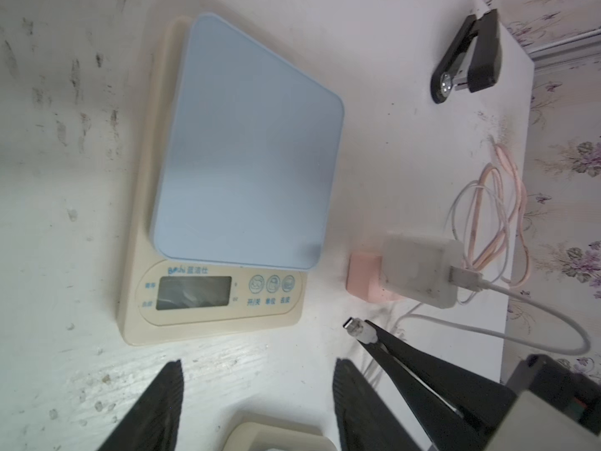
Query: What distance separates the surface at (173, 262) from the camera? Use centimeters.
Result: 15.5 cm
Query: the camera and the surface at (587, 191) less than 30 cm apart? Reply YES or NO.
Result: NO
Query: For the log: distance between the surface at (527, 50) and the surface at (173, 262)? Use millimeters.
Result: 885 mm
